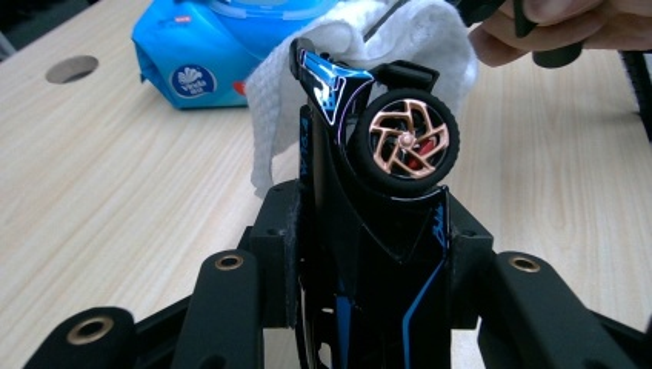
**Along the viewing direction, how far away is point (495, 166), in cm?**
24.1

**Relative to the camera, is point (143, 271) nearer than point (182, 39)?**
Yes.

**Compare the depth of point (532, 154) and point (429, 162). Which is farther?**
point (532, 154)

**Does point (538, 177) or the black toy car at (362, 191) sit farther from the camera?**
point (538, 177)

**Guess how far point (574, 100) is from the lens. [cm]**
28.1

